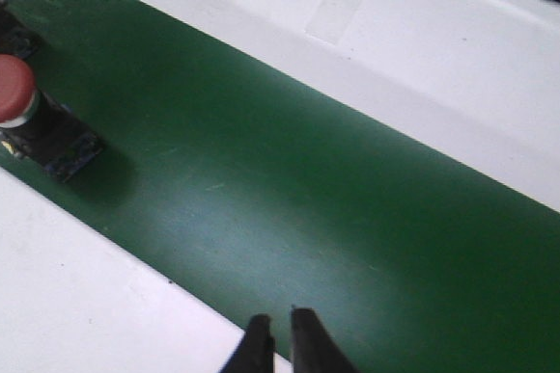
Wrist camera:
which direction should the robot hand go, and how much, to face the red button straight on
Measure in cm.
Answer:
left: 14 centimeters / up: 5 centimeters
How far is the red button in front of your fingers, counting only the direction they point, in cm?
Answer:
14 centimeters
